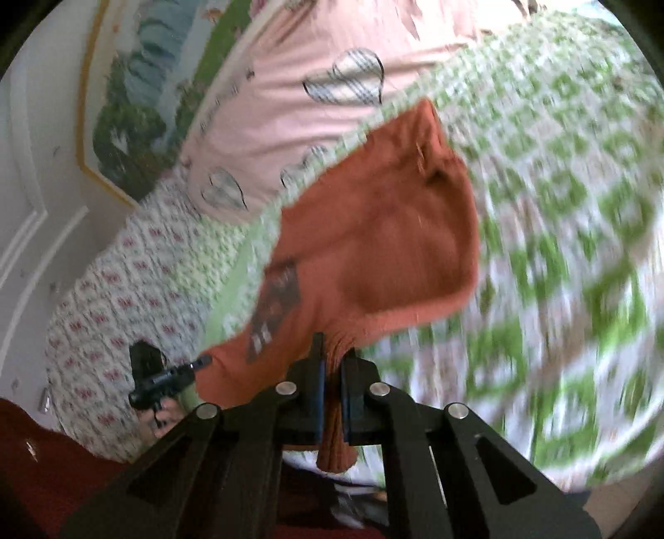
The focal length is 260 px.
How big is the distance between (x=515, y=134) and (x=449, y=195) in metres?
0.11

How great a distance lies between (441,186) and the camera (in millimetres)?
244

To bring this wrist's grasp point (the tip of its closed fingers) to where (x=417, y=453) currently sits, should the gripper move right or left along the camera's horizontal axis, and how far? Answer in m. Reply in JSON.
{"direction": "right", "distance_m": 0.022}

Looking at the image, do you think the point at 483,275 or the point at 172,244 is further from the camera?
the point at 172,244

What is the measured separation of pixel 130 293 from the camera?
0.65 m

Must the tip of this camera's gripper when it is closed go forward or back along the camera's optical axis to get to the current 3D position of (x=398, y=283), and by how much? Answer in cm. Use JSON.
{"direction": "forward", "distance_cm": 10.4}

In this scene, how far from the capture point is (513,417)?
9.7 centimetres

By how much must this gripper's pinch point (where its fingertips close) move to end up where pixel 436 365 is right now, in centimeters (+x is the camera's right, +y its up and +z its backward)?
(6.9, -2.3, -2.1)

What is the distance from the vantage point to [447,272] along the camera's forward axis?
0.18m

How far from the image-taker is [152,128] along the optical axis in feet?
2.84

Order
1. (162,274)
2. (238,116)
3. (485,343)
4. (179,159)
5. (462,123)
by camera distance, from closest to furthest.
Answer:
(485,343) → (462,123) → (238,116) → (162,274) → (179,159)

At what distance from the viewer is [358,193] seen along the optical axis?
1.444 ft

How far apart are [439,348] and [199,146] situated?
37.47 inches

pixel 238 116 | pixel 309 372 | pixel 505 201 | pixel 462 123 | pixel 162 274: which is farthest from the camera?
pixel 162 274

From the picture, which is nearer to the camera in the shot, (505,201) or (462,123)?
(505,201)

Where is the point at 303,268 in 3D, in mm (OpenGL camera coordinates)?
(-48, 10, -459)

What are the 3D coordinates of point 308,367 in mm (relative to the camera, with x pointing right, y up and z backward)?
(-8, -36, -95)

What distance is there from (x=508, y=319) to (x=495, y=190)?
0.386 ft

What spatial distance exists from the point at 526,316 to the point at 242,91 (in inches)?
30.37

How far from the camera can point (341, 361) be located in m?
0.10

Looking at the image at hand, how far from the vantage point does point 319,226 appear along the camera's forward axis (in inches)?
19.51

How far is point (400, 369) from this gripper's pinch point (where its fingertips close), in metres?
0.07

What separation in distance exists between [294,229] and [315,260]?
0.17 metres

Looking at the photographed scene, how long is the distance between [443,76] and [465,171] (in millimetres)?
326

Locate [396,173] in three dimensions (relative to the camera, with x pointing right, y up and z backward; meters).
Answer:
(0.100, 0.151, -0.352)

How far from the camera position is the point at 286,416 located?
0.07 m

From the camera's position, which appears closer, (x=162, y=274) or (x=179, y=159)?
(x=162, y=274)
